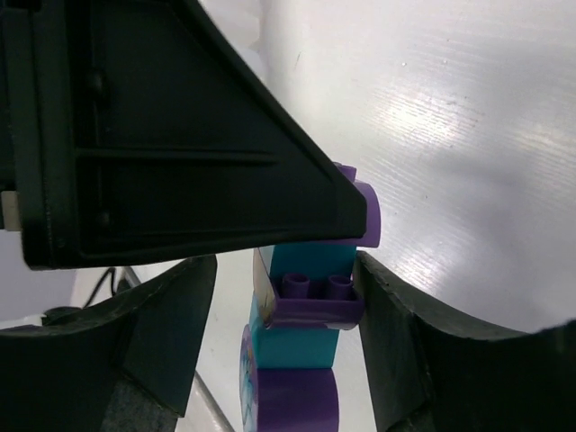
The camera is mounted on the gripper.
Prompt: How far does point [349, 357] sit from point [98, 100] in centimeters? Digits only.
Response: 26.9

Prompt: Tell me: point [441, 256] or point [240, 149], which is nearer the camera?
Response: point [240, 149]

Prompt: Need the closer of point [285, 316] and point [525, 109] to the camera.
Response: point [285, 316]

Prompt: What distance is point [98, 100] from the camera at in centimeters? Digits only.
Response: 7.4

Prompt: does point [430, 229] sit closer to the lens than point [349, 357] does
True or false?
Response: True.

